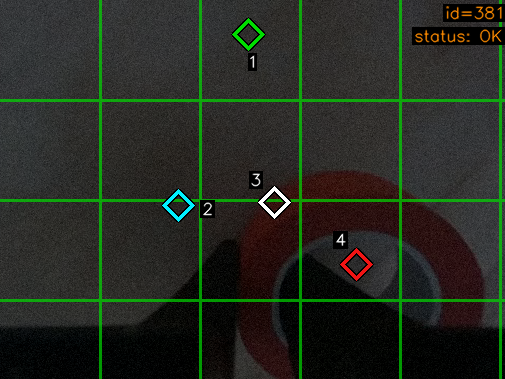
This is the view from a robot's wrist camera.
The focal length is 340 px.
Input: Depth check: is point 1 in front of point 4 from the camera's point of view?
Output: Yes.
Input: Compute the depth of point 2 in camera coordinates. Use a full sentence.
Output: From the viewpoint of this photo, point 2 is 96 millimetres away.
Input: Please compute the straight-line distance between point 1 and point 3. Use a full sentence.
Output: A straight line from point 1 to point 3 would be 47 millimetres long.
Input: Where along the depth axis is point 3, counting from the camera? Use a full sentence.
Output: The camera is separated from point 3 by 98 millimetres.
